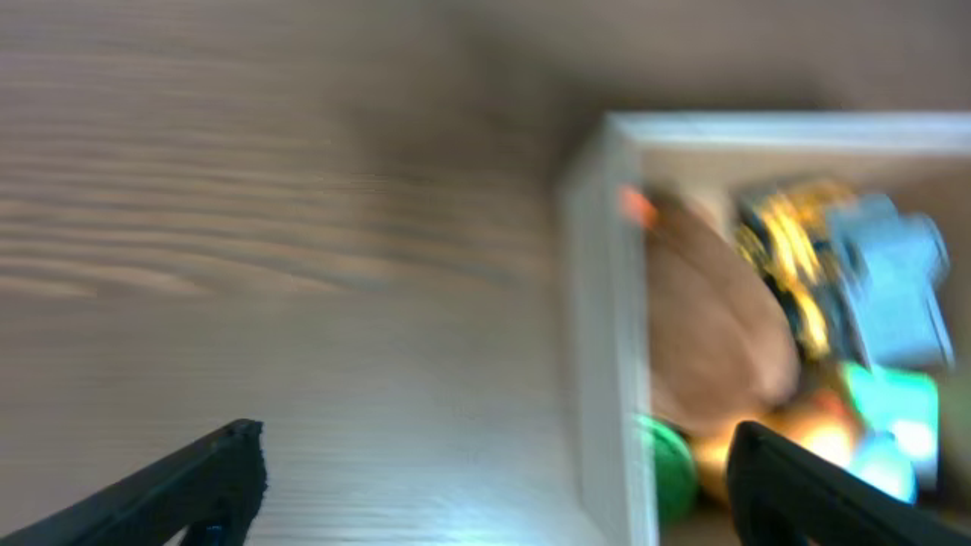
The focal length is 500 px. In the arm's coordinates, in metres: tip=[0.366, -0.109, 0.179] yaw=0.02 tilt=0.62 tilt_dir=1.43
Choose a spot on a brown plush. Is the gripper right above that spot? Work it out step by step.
Brown plush: at (722, 348)
Going straight down, the gripper lands at: (448, 382)
Offset right in the image ≈ 0.111 m
Offset up in the image ≈ 0.020 m
Image right, in the arm's axes = (cos(yaw), sin(yaw)) = (cos(0.02), sin(0.02)) = (1.000, 0.020)
Image up, in the arm's axes = (-sin(yaw), cos(yaw)) = (-0.020, 1.000)
Move = offset right × image right + offset up × image up = 0.111 × (1.000, 0.020) + 0.020 × (-0.020, 1.000) = (0.111, 0.022) m
Goal = tip + move = (0.366, -0.109) + (0.111, 0.022) = (0.477, -0.087) m
Length of the move = √(0.111² + 0.022²) = 0.113 m
Lined up (within 0.02 m)? 0.113 ≥ 0.02, so no
